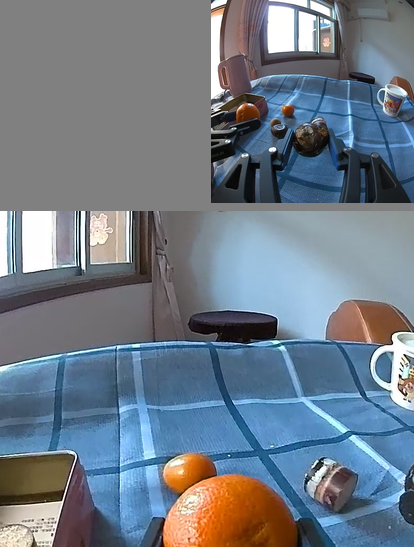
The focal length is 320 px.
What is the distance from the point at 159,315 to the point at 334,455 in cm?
235.0

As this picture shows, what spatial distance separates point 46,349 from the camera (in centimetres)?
144.7

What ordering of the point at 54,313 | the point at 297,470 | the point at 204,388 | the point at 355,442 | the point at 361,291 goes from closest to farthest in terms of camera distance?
the point at 297,470 → the point at 355,442 → the point at 204,388 → the point at 54,313 → the point at 361,291

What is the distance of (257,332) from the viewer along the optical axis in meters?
2.137

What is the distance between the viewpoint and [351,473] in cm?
21.4

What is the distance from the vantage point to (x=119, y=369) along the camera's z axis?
0.409m

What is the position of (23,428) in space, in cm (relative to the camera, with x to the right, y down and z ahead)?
(-21.7, 4.8, 33.4)

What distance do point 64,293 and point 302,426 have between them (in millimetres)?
1541

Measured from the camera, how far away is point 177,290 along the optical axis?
2.684 metres

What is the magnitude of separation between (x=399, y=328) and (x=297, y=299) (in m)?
1.285

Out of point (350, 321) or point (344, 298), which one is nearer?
point (350, 321)

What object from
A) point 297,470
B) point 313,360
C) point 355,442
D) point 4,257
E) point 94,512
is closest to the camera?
point 94,512

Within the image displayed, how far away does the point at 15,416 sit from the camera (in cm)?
34.4

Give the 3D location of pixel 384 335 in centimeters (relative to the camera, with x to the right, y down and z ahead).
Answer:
(74.0, -21.4, 121.4)

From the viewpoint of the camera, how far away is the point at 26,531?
0.157 m

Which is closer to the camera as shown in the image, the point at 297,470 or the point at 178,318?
the point at 297,470

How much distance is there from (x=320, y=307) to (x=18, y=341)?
82.11 inches

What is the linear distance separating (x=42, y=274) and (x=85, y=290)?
307 mm

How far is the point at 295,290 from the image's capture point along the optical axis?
95.27 inches

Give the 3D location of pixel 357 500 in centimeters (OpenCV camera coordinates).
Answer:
(12.1, 9.4, 22.5)

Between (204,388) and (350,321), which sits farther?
(350,321)

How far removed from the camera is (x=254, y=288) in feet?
8.261

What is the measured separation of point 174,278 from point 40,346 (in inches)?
59.73
